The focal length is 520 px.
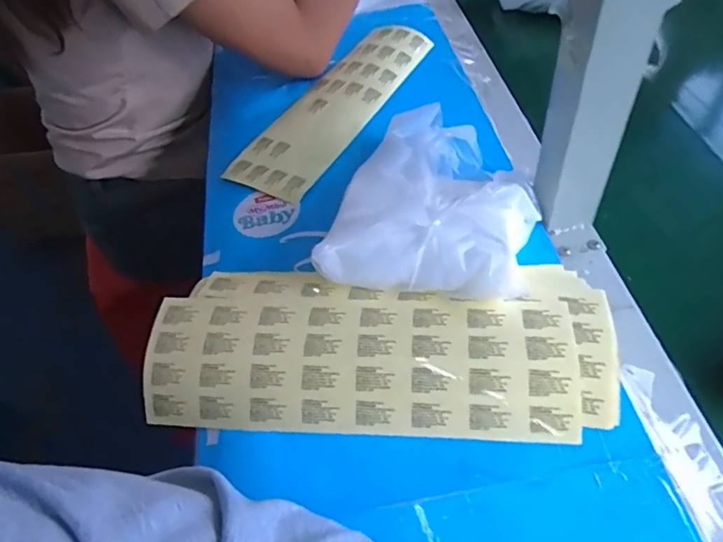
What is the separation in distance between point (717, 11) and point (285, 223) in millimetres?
1069

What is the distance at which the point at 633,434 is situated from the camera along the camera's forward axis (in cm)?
32.3

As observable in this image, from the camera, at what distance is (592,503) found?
308mm

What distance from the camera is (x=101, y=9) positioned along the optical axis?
483 millimetres

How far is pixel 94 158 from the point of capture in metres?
0.635

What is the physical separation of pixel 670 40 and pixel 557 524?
1.148 m

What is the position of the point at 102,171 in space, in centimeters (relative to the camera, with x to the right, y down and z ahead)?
(-32.4, -12.4, 65.0)

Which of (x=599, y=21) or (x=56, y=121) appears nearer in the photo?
(x=599, y=21)

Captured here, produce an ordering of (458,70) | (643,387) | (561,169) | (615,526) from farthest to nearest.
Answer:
(458,70)
(561,169)
(643,387)
(615,526)

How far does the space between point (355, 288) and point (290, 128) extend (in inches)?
9.99

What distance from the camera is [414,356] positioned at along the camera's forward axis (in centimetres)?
34.7

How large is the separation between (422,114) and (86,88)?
38.2 cm

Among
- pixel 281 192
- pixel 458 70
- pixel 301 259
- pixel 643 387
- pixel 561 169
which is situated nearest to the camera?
pixel 643 387

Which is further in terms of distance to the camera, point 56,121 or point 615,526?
point 56,121

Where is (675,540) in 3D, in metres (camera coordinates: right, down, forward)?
(0.176, 0.151, 0.291)

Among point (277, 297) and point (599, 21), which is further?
point (277, 297)

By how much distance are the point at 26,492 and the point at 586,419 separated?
0.976 feet

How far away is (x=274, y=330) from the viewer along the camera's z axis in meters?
0.373

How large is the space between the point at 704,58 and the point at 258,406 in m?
1.221

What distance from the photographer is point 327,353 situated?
35.7 cm

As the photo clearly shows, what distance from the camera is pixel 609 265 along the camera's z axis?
1.380 ft

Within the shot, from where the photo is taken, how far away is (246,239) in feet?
1.556

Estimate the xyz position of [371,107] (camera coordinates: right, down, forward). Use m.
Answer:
(0.011, -0.178, 0.567)
